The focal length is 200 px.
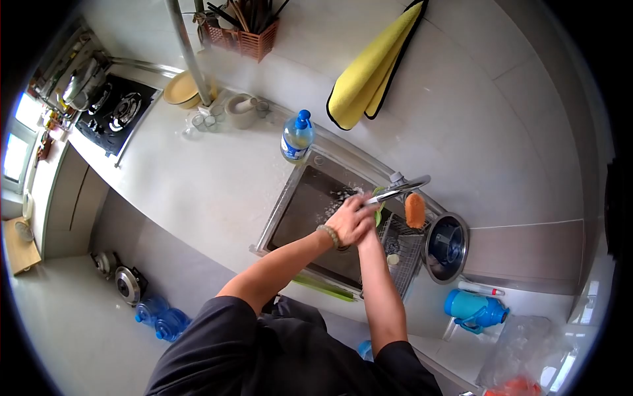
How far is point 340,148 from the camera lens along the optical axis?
0.74m

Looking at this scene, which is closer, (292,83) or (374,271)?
(374,271)

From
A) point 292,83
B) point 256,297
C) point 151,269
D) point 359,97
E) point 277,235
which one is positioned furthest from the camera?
point 151,269

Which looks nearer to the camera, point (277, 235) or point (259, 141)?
point (259, 141)

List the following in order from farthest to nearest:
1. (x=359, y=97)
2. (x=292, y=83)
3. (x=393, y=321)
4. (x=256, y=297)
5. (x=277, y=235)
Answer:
1. (x=277, y=235)
2. (x=292, y=83)
3. (x=359, y=97)
4. (x=393, y=321)
5. (x=256, y=297)

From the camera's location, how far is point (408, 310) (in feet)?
3.05

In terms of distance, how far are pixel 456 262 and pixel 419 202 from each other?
42.6 cm

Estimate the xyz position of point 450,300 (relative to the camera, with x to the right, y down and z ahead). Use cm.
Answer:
(70.9, 46.9, 78.5)

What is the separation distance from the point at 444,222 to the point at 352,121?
2.130 feet

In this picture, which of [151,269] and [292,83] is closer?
[292,83]

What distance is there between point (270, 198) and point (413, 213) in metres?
0.48

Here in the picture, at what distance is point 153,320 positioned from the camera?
0.90 m

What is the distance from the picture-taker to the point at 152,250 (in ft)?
3.97

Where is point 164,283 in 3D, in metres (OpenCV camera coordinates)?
(-1.113, 0.561, 1.159)

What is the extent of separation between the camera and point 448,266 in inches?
28.63

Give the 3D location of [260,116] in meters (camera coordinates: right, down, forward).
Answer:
(-0.196, -0.351, 0.697)

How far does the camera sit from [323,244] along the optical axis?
458 mm

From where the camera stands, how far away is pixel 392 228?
33.77 inches

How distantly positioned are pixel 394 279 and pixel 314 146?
2.237ft

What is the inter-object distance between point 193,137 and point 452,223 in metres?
1.18

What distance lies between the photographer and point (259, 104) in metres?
0.68

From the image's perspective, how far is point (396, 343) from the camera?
33.1 cm

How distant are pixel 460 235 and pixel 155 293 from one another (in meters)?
1.99
